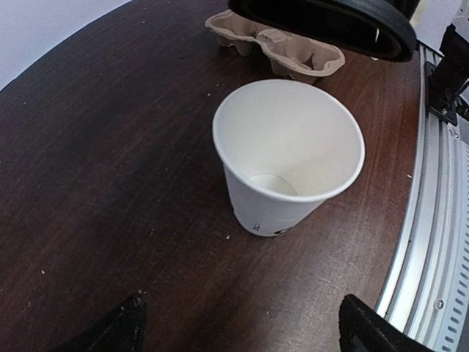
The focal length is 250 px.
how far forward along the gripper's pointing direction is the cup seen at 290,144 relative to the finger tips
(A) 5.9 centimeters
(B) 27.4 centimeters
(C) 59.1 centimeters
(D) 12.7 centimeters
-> D
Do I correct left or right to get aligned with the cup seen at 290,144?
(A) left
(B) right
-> B
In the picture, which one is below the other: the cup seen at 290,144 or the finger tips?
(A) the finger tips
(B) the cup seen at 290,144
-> A
